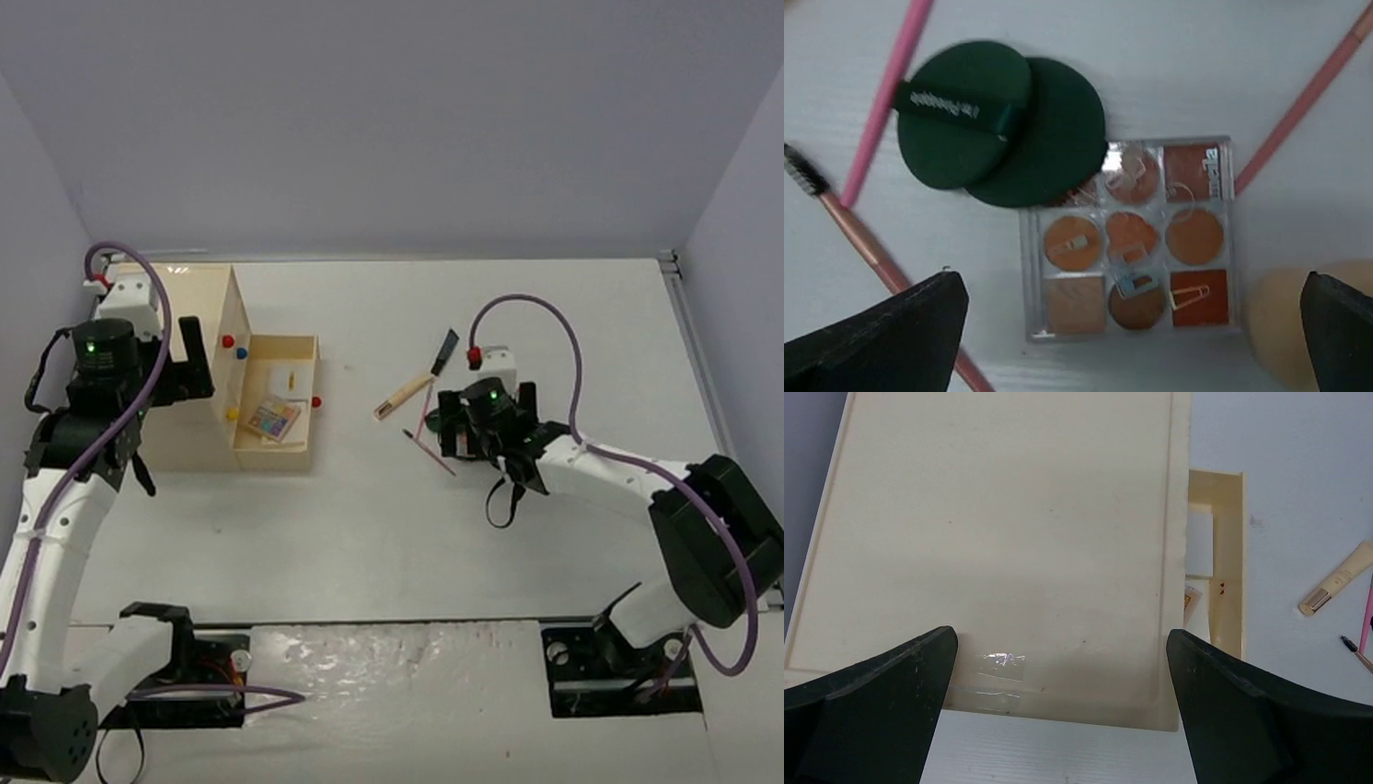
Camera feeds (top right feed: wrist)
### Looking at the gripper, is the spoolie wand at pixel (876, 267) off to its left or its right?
The spoolie wand at pixel (876, 267) is positioned to the gripper's left.

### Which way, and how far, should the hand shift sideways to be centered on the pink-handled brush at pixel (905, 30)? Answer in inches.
Compared with the fingertips, the pink-handled brush at pixel (905, 30) sits off to the side by 3.0in left.

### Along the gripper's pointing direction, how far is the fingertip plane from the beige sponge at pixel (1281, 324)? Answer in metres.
In the pointing direction, the distance still to close between the jaws and the beige sponge at pixel (1281, 324) is 0.012m.

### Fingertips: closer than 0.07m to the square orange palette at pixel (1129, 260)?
Yes

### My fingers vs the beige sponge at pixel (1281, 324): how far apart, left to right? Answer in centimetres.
Lining my fingers up with the beige sponge at pixel (1281, 324) takes a sideways move of 5.0cm right.

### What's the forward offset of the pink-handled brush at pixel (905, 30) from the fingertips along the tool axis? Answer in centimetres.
Only counting the approach direction, the pink-handled brush at pixel (905, 30) is forward of the fingertip plane by 8.6cm.

